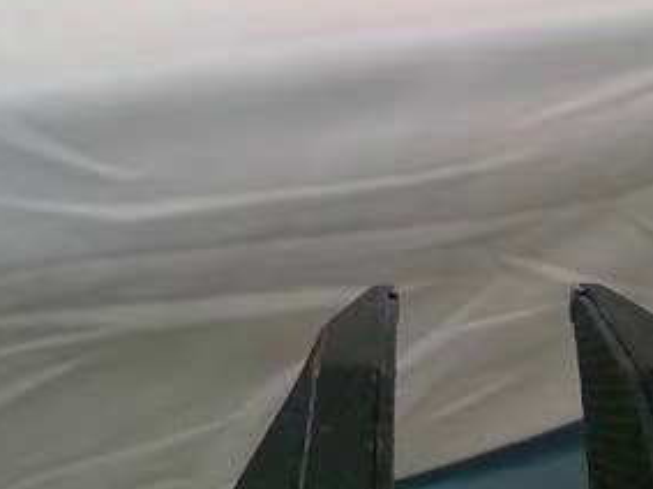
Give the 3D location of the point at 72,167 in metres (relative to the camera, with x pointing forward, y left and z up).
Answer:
(0.229, 0.060, 0.019)

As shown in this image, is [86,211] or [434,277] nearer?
[86,211]

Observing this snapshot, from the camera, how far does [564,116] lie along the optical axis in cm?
26.4

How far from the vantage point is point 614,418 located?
0.09 meters

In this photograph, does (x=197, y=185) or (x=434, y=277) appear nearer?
(x=197, y=185)

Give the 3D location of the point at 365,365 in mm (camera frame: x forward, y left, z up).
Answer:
(88, -4, -11)

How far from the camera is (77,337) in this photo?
258 mm

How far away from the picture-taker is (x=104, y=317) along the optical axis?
0.26 metres

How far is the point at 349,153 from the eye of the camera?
248 millimetres

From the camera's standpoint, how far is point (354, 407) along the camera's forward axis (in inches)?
3.26

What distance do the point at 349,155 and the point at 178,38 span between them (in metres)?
0.05

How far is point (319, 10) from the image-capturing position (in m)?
0.24

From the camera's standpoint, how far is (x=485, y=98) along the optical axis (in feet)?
0.83

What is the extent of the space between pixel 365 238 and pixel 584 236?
0.258ft

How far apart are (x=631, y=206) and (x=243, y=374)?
13.3cm

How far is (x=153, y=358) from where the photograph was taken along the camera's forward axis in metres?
0.27

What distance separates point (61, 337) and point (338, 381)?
0.607 feet

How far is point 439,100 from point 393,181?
0.083 feet

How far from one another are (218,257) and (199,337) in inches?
1.20

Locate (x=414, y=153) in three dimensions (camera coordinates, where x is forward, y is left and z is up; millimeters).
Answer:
(254, -24, 25)
